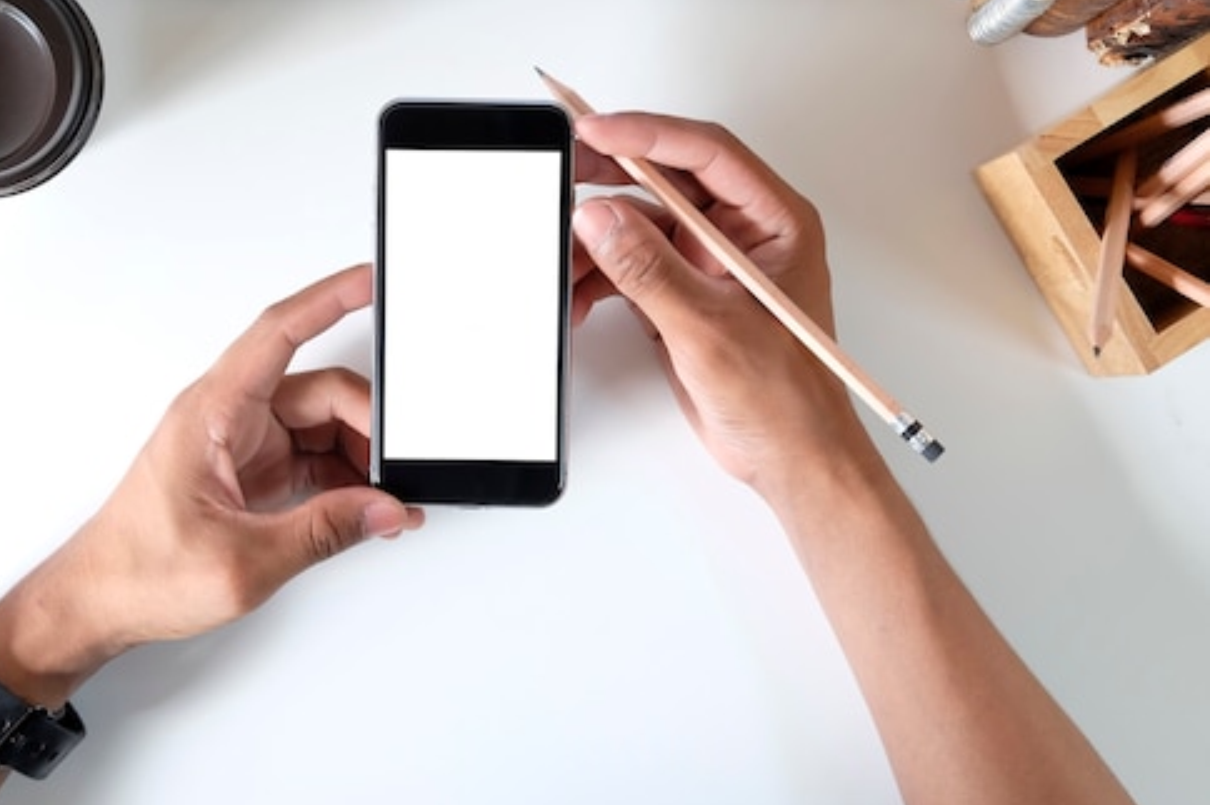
distance from camera to the white pencil at (766, 288)?

The depth is 62.8 centimeters.

distance from camera to the smartphone?

The depth is 63.5 centimeters.

distance from camera to the surface at (543, 561)?

The depth is 69.7 centimeters.

distance from camera to the surface at (501, 658)?

The depth is 69.6 centimeters.

distance from camera to the surface at (68, 116)?

The depth is 65.8 centimeters.

distance from camera to the surface at (748, 691)?

The depth is 69.4 centimeters.

How far is the surface at (68, 116) to the smartphone at (471, 301)?

Straight line: 16.0 centimeters.

